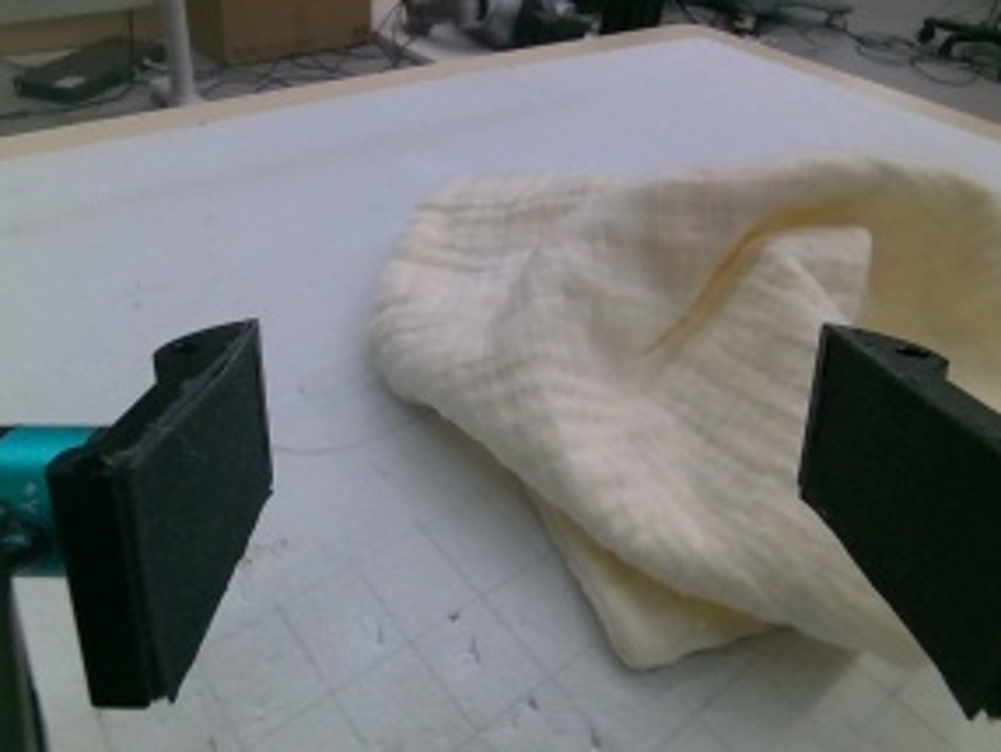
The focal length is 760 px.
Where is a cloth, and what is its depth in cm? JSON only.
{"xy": [603, 306], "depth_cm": 20.2}
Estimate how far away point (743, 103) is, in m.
0.465
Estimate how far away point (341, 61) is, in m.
2.373
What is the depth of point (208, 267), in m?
0.277
